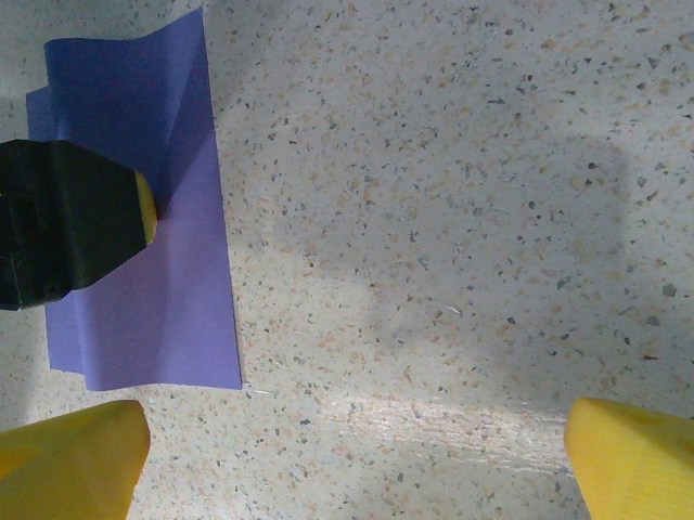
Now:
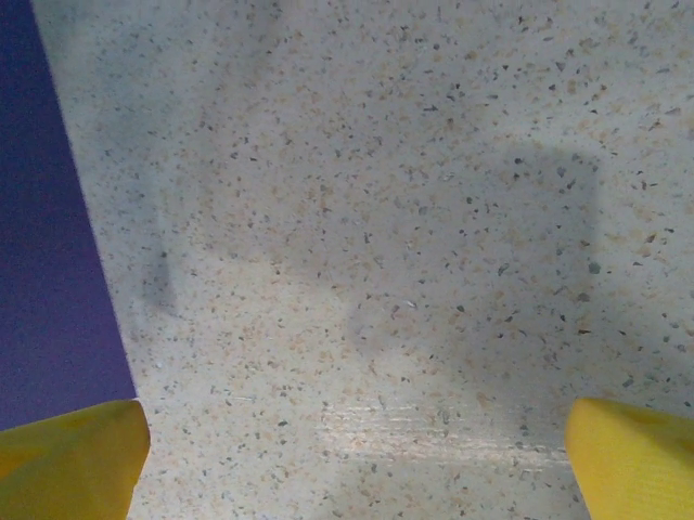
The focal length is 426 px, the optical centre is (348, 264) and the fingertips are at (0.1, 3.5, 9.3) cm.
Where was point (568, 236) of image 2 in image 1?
[643, 253]
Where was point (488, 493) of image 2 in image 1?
[524, 516]
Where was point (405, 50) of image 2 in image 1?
[472, 33]
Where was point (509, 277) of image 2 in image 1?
[569, 292]
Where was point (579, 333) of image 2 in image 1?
[644, 358]
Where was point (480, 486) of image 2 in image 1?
[516, 509]
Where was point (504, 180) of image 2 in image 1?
[574, 186]
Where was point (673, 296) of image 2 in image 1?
out of view
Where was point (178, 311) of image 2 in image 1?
[200, 296]
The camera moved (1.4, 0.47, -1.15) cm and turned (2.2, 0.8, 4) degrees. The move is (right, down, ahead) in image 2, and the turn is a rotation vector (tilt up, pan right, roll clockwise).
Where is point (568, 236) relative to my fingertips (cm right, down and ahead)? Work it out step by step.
In image 1: (643, 253)
Lens distortion: small
With the camera's turn undone = (643, 253) rotated by (-2.2, -0.8, -4) degrees = (633, 249)
Parallax in x = 633 - 568 = 65 px
Pixels from centre = 633 - 348 = 285 px
Depth = (focal length * move right - pixels from centre * move ahead) / parallax = (426 * 1.4 - 285 * (-1.15)) / 65 = (596.4 - (-327.75)) / 65 = 924.15 / 65 = 14.2 cm
Right of the camera = (x - centre x) * depth / focal length = (568 - 348) * 14.2 / 426 = 7.3 cm
Down from the camera = (y - centre y) * depth / focal length = (236 - 264) * 14.2 / 426 = -0.9 cm
Offset = (right, down, depth) - fingertips = (7.3, -0.9, 14.2) - (0.1, 3.5, 9.3) = (7.2, -4.4, 4.9) cm
Would the fingertips close on that exact spot? no
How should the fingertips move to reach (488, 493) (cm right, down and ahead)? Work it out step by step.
In image 1: (524, 516)
Lens distortion: small
With the camera's turn undone = (524, 516) rotated by (-2.2, -0.8, -4) degrees = (539, 524)
Parallax in x = 539 - 488 = 51 px
Pixels from centre = 539 - 348 = 191 px
Depth = (focal length * move right - pixels from centre * move ahead) / parallax = (426 * 1.4 - 191 * (-1.15)) / 51 = (596.4 - (-219.65)) / 51 = 816.05 / 51 = 16.0 cm
Right of the camera = (x - centre x) * depth / focal length = (488 - 348) * 16.0 / 426 = 5.3 cm
Down from the camera = (y - centre y) * depth / focal length = (493 - 264) * 16.0 / 426 = 8.6 cm
Offset = (right, down, depth) - fingertips = (5.3, 8.6, 16.0) - (0.1, 3.5, 9.3) = (5.2, 5.1, 6.7) cm
Would the fingertips close on that exact spot? no
